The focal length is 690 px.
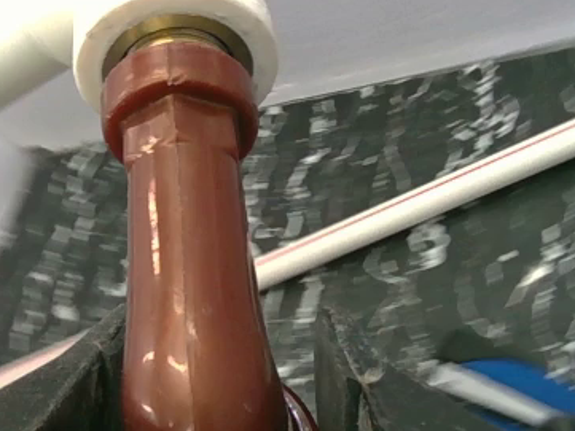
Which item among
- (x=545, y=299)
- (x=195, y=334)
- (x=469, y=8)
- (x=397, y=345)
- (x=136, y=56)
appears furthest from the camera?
(x=469, y=8)

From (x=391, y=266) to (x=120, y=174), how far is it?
38.1 cm

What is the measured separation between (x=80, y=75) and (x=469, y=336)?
1.219ft

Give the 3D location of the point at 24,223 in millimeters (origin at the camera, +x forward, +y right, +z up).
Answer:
(836, -323, -10)

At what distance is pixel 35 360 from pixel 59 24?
601 millimetres

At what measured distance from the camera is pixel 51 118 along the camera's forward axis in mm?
862

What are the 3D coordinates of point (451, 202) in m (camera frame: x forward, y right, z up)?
(0.528, 0.124, 0.009)

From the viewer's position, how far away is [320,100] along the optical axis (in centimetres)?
68.8

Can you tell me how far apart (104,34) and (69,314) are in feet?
2.046

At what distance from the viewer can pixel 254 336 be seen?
3.93 inches

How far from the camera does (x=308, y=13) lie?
2.075 ft

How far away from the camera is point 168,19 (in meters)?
0.119

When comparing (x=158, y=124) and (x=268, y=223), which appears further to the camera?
(x=268, y=223)

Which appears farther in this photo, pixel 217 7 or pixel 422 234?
pixel 422 234

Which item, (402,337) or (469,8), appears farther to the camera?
(469,8)

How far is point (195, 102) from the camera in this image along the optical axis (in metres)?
0.115

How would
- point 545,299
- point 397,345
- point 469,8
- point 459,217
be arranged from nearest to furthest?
point 545,299 < point 397,345 < point 459,217 < point 469,8

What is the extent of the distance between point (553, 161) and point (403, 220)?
116 mm

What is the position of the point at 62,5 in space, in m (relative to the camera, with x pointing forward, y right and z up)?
(0.142, -0.046, 0.043)

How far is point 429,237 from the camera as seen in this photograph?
0.537m

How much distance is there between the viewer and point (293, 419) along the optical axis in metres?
0.109

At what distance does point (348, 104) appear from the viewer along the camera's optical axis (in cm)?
66.6

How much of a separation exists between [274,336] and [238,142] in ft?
1.480
